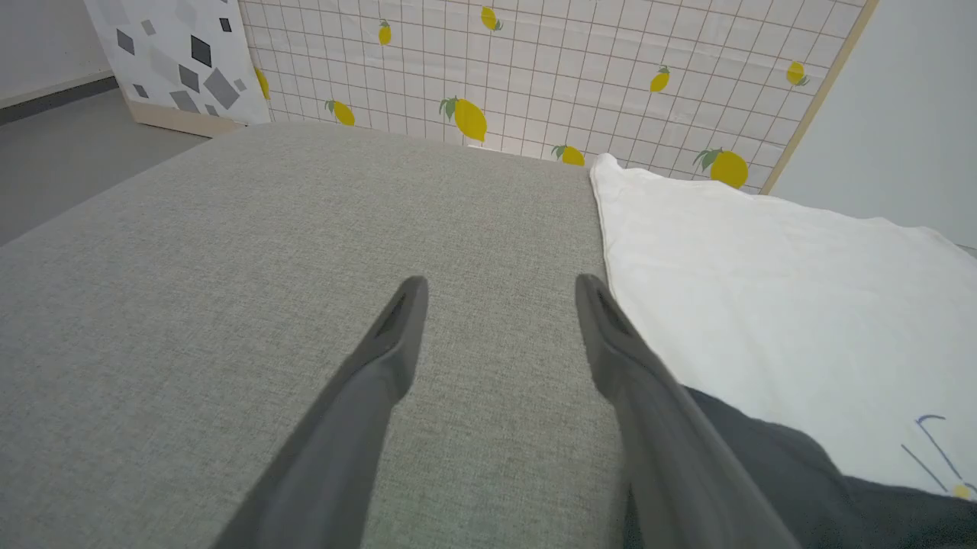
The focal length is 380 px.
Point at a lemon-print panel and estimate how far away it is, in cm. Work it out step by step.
Position in the image: (572, 77)
Edge pixels: (271, 96), (815, 96)
Size in the image = 815 - 271 = 544 px
Actual size ≈ 114.6 cm
Distance = focal length × actual size / size in the image = 380 × 114.6 / 544 = 80.1 cm
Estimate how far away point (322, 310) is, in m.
0.198
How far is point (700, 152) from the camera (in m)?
0.747
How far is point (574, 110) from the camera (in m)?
0.764
